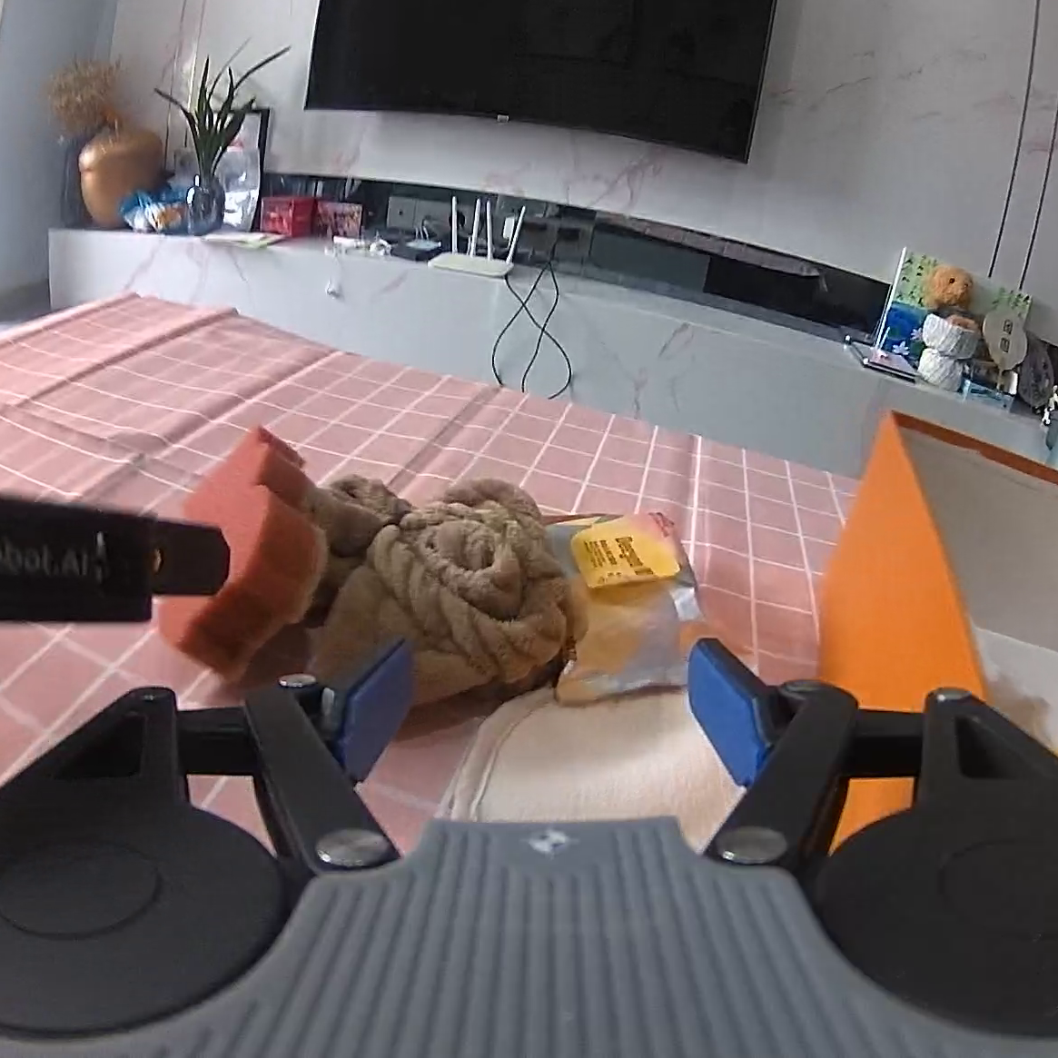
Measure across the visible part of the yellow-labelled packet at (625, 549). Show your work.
Real size ≈ 5.1 cm
Edge pixels: (572, 557), (675, 543)
Apparent size = √((675 − 572)² + (557 − 543)²) = 104 px
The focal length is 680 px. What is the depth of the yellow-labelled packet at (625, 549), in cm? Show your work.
Depth = focal length × real size / apparent size = 680 × 5.1 / 104 = 33.3 cm
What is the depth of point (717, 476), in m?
0.49
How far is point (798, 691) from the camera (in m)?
0.10
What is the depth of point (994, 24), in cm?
111.6
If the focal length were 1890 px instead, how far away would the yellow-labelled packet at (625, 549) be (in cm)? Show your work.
Depth = focal length × real size / apparent size = 1890 × 5.1 / 104 = 92.7 cm
